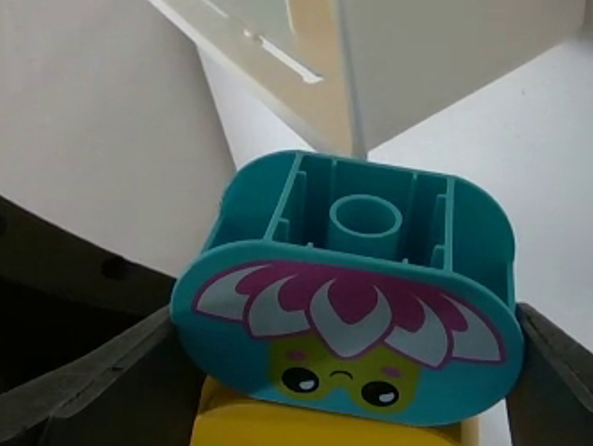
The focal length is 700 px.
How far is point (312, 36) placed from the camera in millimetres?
256

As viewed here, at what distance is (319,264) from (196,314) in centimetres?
2.6

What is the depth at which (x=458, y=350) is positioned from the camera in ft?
0.383

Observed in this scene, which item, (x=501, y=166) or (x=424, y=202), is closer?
(x=424, y=202)

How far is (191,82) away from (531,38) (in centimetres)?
56.7

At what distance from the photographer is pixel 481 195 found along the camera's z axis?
0.436 feet

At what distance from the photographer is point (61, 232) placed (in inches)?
7.65

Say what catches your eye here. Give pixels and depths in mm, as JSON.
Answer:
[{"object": "cyan brick", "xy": [351, 279], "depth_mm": 112}, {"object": "yellow brick", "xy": [332, 432], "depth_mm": 135}]

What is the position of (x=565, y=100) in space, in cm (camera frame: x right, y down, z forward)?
(9.4, -4.3, 23.5)

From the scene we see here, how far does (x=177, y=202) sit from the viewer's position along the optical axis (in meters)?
0.771

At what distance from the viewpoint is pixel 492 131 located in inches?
11.18

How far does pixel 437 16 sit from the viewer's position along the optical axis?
0.175 metres

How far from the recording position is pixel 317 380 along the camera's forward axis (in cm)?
12.8

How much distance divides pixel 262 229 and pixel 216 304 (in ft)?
0.074

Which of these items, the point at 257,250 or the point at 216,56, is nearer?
the point at 257,250

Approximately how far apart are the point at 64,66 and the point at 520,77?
53.3 centimetres

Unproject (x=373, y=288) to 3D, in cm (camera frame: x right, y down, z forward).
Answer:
(1.2, 1.0, 11.2)

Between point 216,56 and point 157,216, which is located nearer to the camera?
point 216,56
